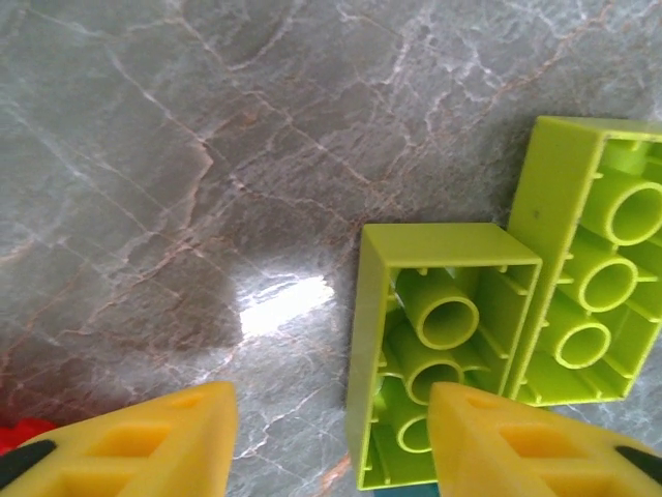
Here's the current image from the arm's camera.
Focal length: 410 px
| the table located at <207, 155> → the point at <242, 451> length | 0.089 m |
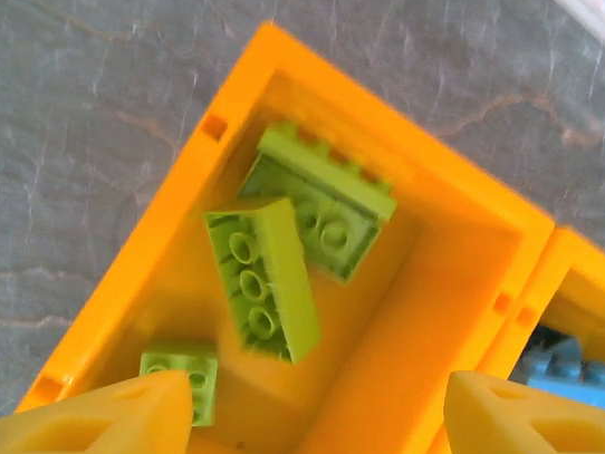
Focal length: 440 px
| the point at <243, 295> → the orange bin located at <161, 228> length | 0.061 m |
